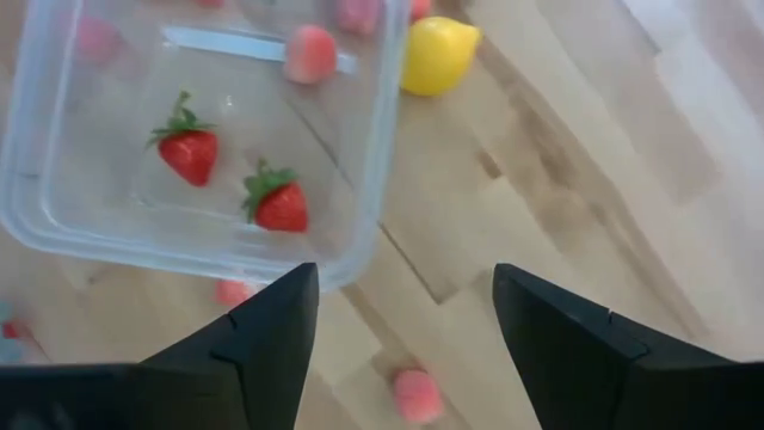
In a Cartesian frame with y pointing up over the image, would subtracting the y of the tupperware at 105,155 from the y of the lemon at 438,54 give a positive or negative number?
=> positive
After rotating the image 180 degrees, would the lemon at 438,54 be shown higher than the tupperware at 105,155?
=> no
